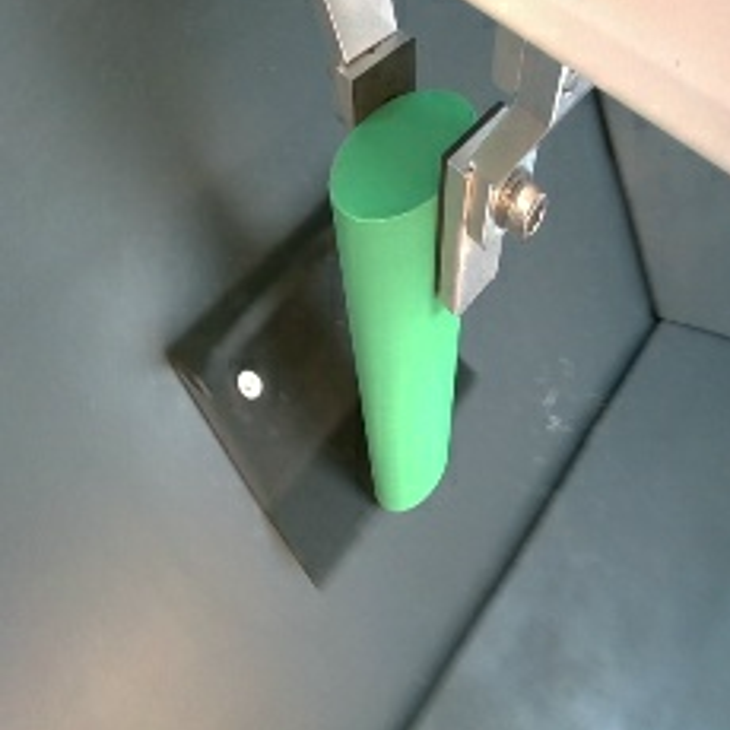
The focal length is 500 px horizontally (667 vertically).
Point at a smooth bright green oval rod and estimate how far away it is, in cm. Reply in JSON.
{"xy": [385, 179], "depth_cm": 12.3}
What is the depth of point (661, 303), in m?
0.424
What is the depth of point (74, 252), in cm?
20.5
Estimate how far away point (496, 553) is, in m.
0.347
